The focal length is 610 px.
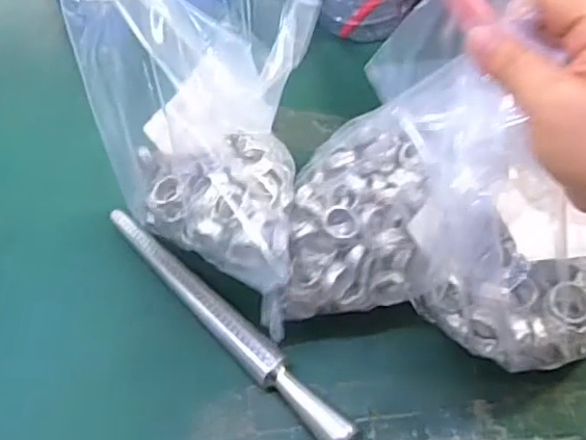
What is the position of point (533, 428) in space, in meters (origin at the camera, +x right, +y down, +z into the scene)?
(0.146, 0.122, 0.383)

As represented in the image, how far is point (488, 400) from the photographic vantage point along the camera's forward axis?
15.53 inches

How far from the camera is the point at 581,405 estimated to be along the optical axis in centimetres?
38.6

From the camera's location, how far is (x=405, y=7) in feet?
1.867

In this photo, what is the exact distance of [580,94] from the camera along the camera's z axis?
24.1 centimetres

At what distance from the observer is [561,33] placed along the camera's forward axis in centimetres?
25.2

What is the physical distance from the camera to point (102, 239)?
483 millimetres

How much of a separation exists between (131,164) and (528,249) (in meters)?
0.360

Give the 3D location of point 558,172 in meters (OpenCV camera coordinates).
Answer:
(0.113, -0.021, 0.255)

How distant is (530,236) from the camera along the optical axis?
54.3cm

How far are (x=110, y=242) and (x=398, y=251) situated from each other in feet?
0.747

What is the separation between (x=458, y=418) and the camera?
0.389 m

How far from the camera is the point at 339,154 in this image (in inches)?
16.95

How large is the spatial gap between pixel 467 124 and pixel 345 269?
5.41 inches

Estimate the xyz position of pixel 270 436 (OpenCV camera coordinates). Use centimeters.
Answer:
(-1.2, 12.7, 38.7)
